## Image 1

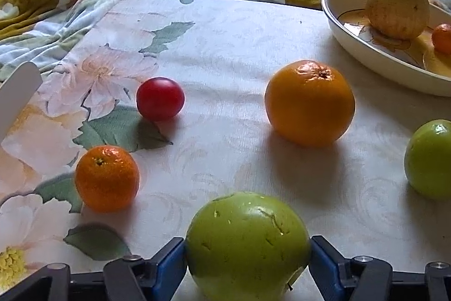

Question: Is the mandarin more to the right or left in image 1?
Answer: left

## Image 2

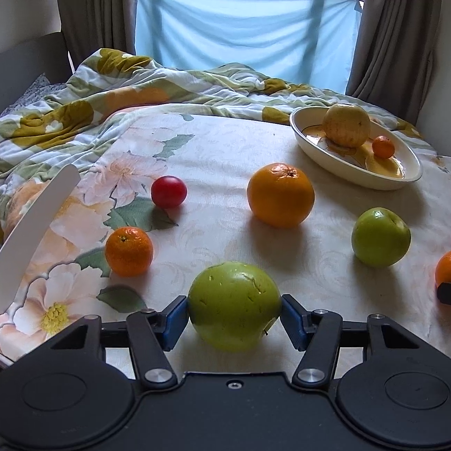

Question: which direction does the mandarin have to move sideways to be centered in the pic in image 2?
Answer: right

